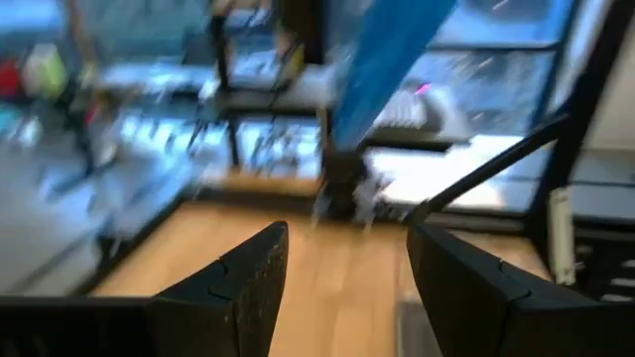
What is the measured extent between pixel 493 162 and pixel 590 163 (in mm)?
2999

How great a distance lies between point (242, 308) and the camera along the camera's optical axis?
0.07 meters

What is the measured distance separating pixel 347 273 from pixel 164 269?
32.6 cm

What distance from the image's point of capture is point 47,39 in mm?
2980

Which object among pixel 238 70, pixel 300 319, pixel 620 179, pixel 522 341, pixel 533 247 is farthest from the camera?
pixel 620 179

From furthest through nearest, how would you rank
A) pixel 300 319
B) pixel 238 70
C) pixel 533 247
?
pixel 238 70
pixel 533 247
pixel 300 319

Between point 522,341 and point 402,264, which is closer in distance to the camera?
point 522,341

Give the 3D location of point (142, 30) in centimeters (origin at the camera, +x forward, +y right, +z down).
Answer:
(316.0, -176.6, -150.4)

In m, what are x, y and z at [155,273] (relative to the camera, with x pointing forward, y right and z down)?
(0.563, -0.291, 0.161)

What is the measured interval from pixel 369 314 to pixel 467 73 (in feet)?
9.32

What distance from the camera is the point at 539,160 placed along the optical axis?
0.59m

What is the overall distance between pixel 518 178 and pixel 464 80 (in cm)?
247.9

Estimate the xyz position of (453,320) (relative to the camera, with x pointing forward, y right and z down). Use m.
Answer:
(0.087, 0.036, 0.038)

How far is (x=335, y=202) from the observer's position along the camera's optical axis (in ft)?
2.16

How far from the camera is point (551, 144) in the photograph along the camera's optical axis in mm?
560

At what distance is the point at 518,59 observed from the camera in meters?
2.71

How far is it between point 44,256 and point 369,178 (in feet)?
7.25

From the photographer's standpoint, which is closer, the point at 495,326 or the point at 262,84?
the point at 495,326

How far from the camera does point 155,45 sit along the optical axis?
126.73 inches

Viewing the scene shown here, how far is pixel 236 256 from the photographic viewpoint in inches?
3.10

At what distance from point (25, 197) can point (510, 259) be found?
3.33 meters

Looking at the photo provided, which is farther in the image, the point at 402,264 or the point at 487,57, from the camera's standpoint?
the point at 487,57

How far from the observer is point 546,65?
8.851 ft
